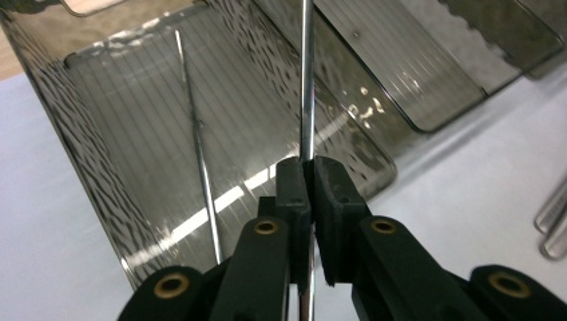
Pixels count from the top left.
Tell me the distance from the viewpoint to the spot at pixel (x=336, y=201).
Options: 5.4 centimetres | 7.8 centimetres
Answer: 7.8 centimetres
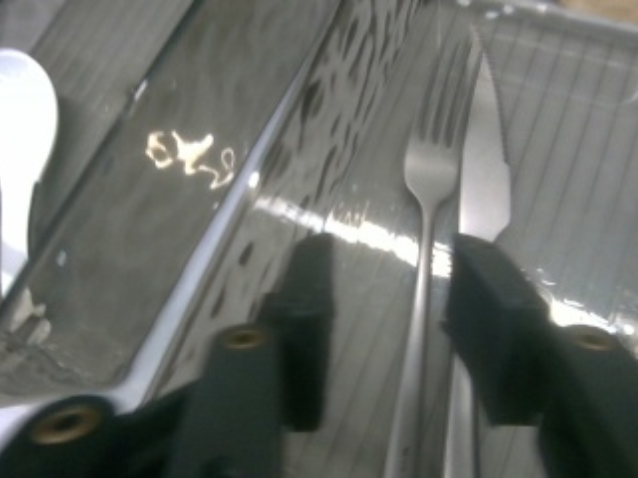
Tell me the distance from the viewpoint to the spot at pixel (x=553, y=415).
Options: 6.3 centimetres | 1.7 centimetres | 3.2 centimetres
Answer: 6.3 centimetres
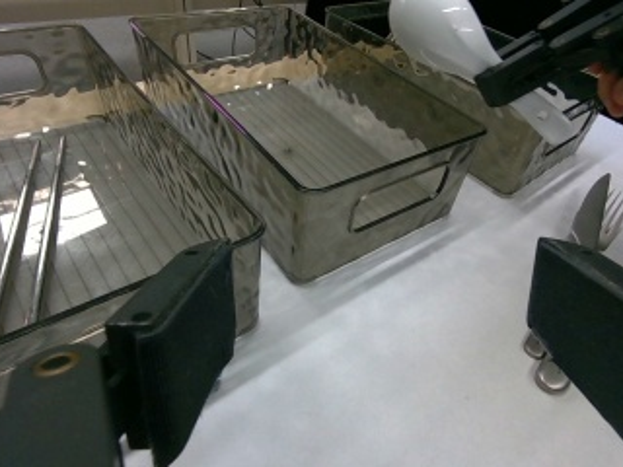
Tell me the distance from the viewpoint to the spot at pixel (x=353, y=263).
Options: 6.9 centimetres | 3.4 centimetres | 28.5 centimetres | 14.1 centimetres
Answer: 28.5 centimetres
